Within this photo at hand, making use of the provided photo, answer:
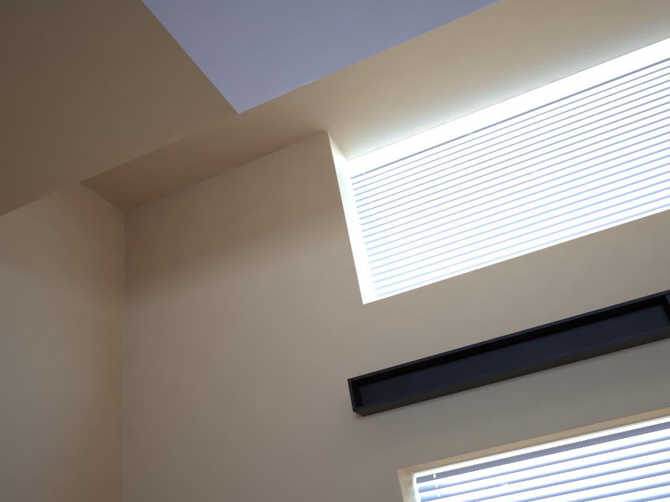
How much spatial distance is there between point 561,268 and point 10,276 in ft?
12.1

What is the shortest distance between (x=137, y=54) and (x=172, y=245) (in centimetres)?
268

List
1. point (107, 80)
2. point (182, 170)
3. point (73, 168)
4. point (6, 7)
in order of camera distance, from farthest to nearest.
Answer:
point (182, 170) → point (73, 168) → point (107, 80) → point (6, 7)

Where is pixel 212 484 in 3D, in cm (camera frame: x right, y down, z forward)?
(-86, 153, 406)

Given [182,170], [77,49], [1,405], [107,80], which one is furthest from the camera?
[182,170]

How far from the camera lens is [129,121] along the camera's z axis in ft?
9.47

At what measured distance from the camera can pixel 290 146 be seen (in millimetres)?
4982

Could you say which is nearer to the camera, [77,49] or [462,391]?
[77,49]

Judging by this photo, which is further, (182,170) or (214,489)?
(182,170)

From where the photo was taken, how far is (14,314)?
12.7 ft

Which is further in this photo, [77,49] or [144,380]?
[144,380]

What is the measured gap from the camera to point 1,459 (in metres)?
3.46

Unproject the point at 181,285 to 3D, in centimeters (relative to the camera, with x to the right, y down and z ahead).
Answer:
(-128, 16, 485)

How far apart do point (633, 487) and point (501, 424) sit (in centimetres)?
84

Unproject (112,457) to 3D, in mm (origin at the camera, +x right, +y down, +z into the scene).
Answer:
(-1654, 1424, 4307)

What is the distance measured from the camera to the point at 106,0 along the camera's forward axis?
229 centimetres

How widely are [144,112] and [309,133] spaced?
2.18 metres

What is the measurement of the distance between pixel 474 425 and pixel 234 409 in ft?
5.63

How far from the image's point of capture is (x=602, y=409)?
3332 millimetres

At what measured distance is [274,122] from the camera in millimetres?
4692

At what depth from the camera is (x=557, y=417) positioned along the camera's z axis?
3.40 meters

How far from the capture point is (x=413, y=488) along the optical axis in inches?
152

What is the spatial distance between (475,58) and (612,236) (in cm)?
174
